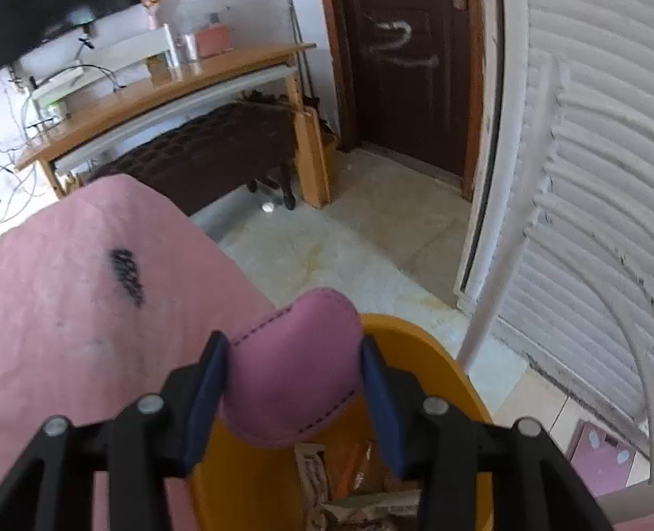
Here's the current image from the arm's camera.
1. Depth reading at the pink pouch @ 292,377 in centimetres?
9.9 centimetres.
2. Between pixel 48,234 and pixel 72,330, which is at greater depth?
Pixel 48,234.
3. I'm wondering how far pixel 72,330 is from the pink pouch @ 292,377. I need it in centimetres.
14.3 centimetres.
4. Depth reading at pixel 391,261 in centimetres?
122.8 centimetres.
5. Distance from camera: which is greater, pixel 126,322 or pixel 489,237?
Pixel 489,237.
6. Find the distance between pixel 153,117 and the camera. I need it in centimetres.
84.6 centimetres.
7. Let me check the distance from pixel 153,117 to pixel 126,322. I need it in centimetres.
92.0 centimetres.
